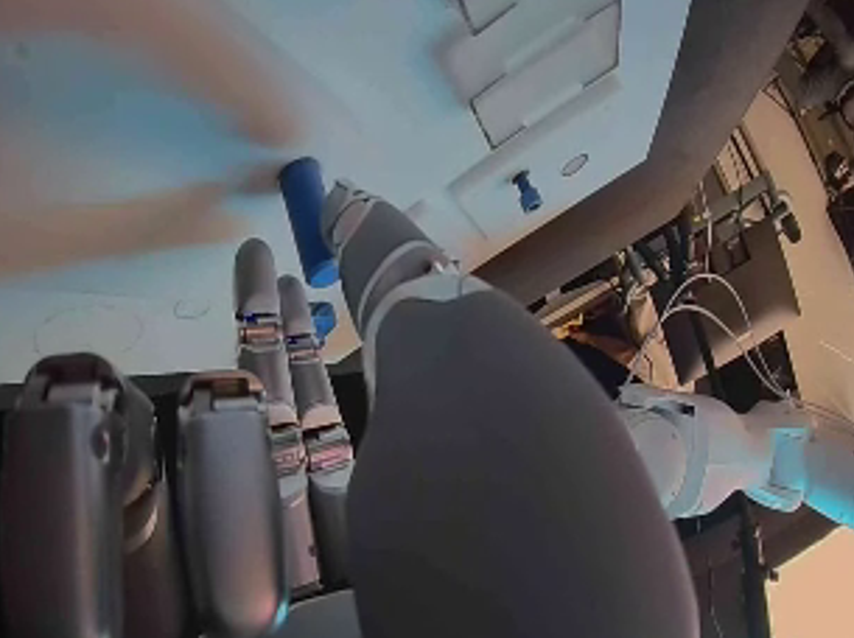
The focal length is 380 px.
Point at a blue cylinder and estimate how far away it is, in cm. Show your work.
Position in the image: (301, 183)
Endpoints: (295, 160), (327, 284)
Span in pixels = sqrt((327 - 295)^2 + (284 - 160)^2) = 128 px
Physical span ≈ 4.3 cm
Distance = focal length * physical span / span in pixels = 380 * 4.3 / 128 = 12.8 cm
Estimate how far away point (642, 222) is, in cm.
49.6
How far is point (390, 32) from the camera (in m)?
0.109
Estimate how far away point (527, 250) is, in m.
0.387
